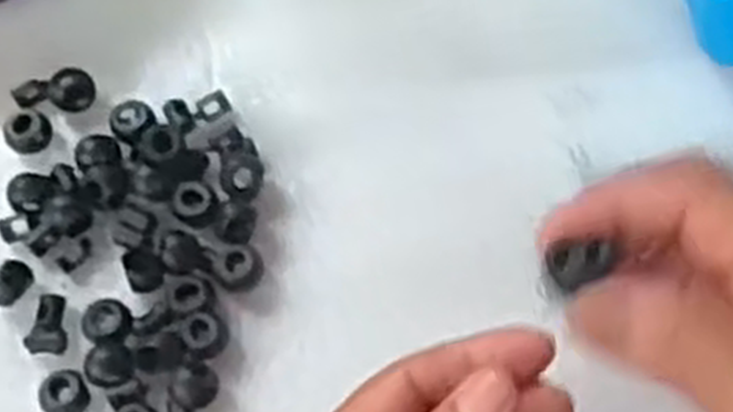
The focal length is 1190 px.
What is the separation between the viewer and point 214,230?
0.46 m

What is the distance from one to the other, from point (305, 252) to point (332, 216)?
0.059ft

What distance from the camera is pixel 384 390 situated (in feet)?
1.10

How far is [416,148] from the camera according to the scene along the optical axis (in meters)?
0.48

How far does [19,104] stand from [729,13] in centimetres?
28.8

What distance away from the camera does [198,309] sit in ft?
1.48

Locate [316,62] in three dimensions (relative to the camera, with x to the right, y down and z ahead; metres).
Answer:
(-0.020, -0.059, 0.501)

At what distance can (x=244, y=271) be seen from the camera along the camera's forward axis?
456mm

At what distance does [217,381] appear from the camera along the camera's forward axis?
443mm

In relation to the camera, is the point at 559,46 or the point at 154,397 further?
the point at 559,46

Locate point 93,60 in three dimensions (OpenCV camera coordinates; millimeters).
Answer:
(-110, -59, 510)

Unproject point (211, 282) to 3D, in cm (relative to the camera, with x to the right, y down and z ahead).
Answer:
(-5.7, 2.9, 45.8)

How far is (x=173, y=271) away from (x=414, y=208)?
0.09 meters

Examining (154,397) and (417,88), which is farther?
(417,88)

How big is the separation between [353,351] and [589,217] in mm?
167

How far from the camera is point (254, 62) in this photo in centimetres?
50.4

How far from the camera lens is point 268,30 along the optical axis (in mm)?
509

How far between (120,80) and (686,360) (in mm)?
292

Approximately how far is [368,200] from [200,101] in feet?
0.26

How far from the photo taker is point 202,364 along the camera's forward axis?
17.33 inches

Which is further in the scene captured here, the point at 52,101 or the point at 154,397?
the point at 52,101
